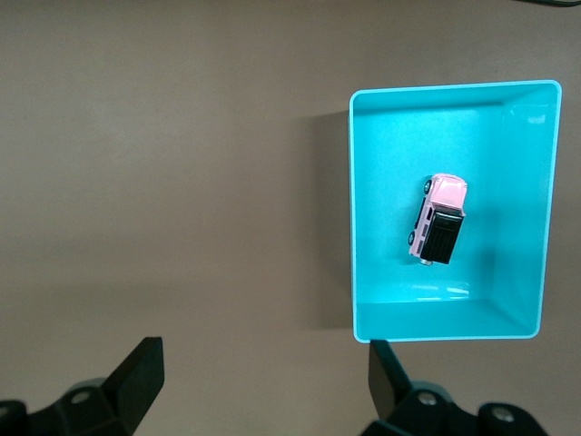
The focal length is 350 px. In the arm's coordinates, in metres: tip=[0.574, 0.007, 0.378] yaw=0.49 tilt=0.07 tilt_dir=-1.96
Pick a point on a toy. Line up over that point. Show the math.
Toy: pixel (432, 238)
Going straight down, the gripper lands at: (297, 218)
Error right in the picture ≈ 0.187 m
Error up in the picture ≈ -0.021 m
Picture right, in the arm's axes = (cos(yaw), sin(yaw)) = (cos(0.49), sin(0.49)) = (0.882, 0.471)
Picture up, in the arm's axes = (-sin(yaw), cos(yaw)) = (-0.471, 0.882)
Move = error right × picture right + error up × picture up = 0.187 × (0.882, 0.471) + (-0.021) × (-0.471, 0.882) = (0.175, 0.070) m
Target = tip + move = (0.574, 0.007) + (0.175, 0.070) = (0.749, 0.077) m
Length of the move = √(0.175² + 0.070²) = 0.188 m
Lined up before the move (within 0.02 m)? 0.188 ≥ 0.02, so no
